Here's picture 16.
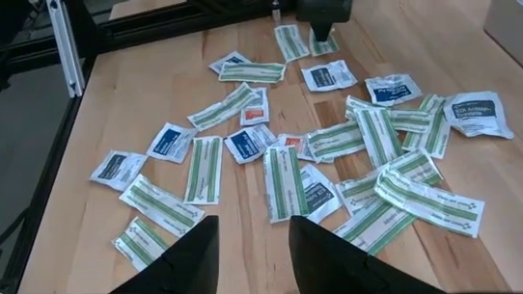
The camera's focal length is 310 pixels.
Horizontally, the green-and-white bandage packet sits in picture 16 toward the left.
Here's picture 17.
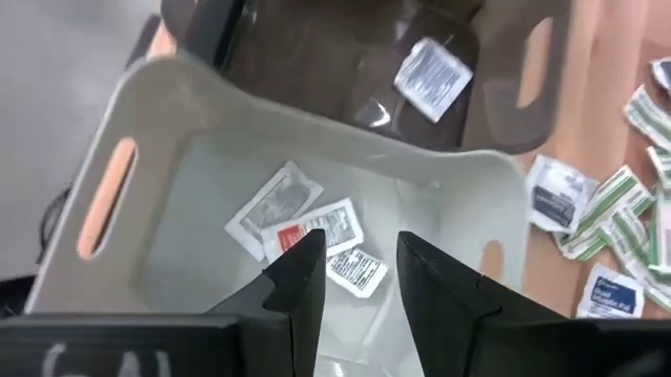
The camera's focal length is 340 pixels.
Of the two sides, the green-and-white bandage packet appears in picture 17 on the right.
